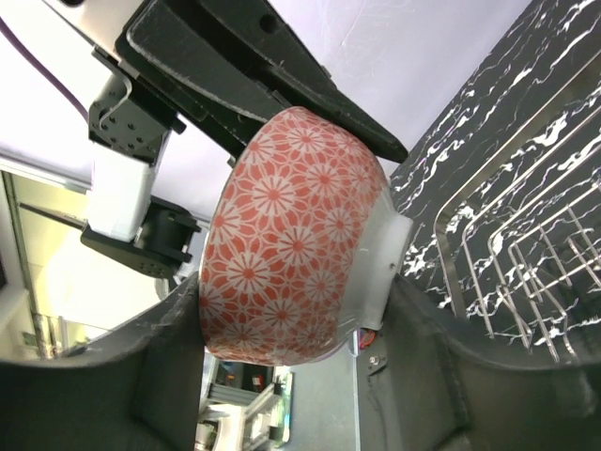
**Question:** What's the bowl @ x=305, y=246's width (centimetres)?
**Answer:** 6.4 centimetres

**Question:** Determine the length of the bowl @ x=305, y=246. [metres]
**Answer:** 0.090 metres

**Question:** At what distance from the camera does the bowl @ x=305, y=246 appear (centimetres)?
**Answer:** 11.5 centimetres

